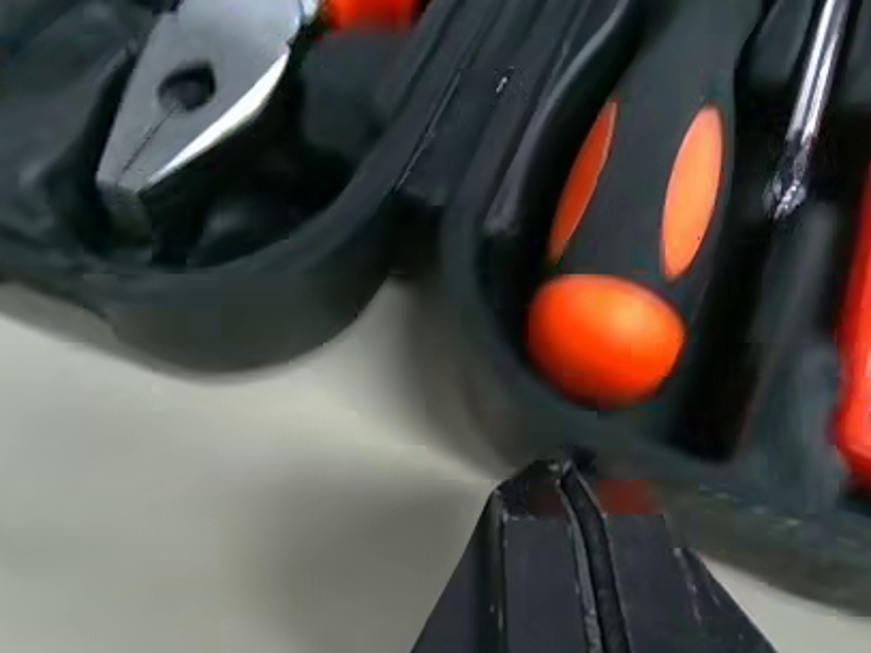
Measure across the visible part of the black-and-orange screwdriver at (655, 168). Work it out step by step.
Actual size ≈ 2.1 cm
Edges: (583, 149), (728, 187)
Apparent size = √((728 − 583)² + (187 − 149)²) = 150 px
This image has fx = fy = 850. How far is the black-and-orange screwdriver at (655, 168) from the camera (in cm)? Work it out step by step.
Depth = focal length × actual size / apparent size = 850 × 2.1 / 150 = 11.9 cm
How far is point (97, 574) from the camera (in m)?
0.109
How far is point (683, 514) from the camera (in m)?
0.106
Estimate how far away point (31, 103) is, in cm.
11.8
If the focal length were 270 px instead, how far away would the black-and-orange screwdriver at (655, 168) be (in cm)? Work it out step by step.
Depth = focal length × actual size / apparent size = 270 × 2.1 / 150 = 3.8 cm
